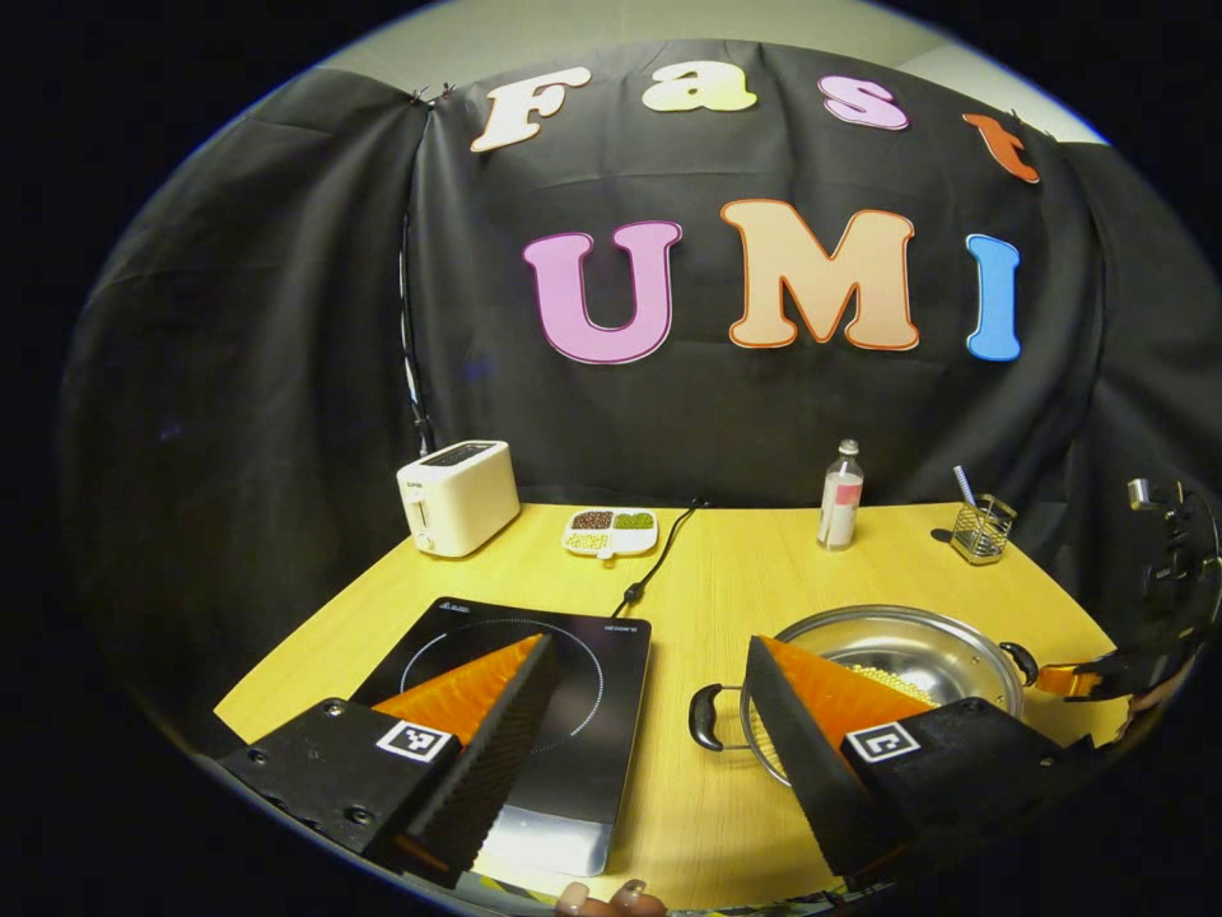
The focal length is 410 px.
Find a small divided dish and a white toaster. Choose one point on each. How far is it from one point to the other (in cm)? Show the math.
Small divided dish: pixel (610, 533), depth ≈ 65.0 cm
White toaster: pixel (457, 497), depth ≈ 58.0 cm
Offset across the image ≈ 24.4 cm
Depth offset = 65.0 − 58.0 = 7.0 cm
Distance = √(offset across the image² + depth offset²) = √(24.4² + 7.0²) = 25.4 cm
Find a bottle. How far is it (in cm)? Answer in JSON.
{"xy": [840, 494], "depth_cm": 57.1}
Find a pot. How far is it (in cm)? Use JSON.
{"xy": [895, 650], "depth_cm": 31.7}
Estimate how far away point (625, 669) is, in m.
0.328
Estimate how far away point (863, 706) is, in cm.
8.5
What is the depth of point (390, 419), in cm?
74.5
